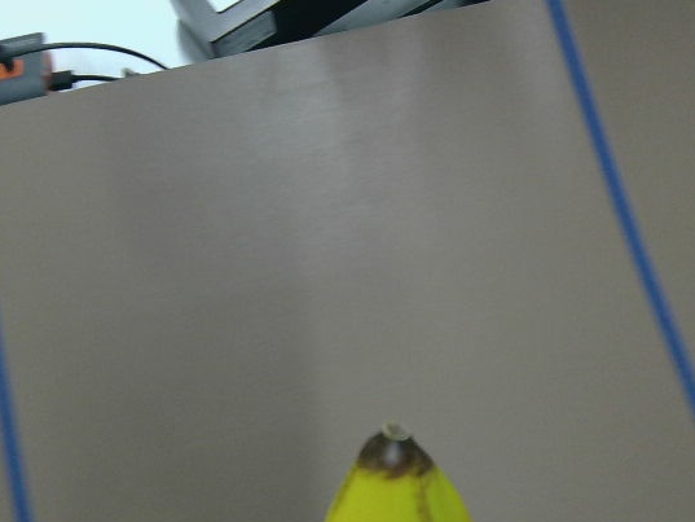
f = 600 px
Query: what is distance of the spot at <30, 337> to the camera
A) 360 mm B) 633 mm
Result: A
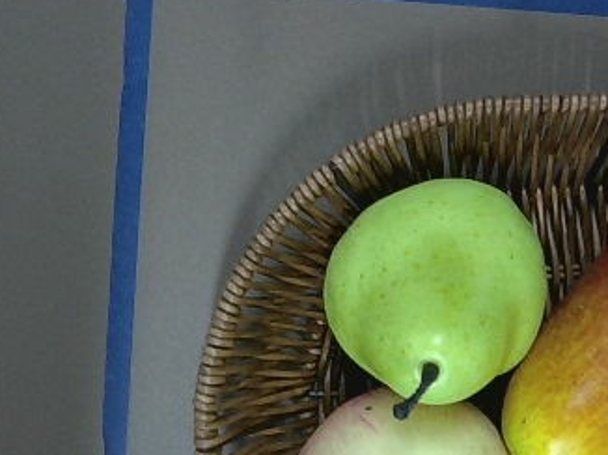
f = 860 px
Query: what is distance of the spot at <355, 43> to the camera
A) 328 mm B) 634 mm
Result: A
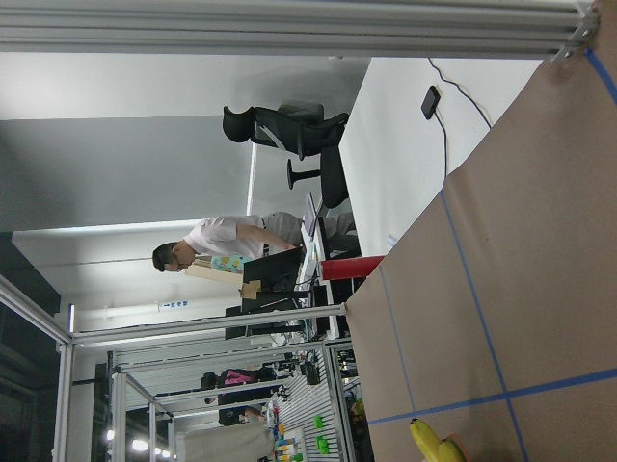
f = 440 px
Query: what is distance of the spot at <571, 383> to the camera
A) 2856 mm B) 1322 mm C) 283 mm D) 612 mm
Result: D
